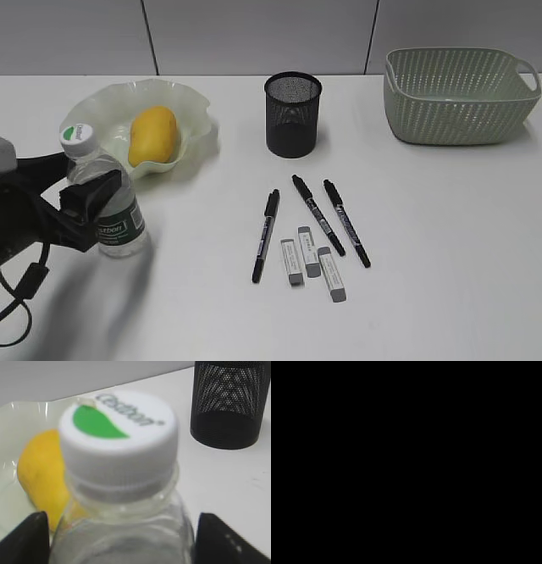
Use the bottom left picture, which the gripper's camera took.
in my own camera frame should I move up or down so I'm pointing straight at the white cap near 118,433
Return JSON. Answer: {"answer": "up"}
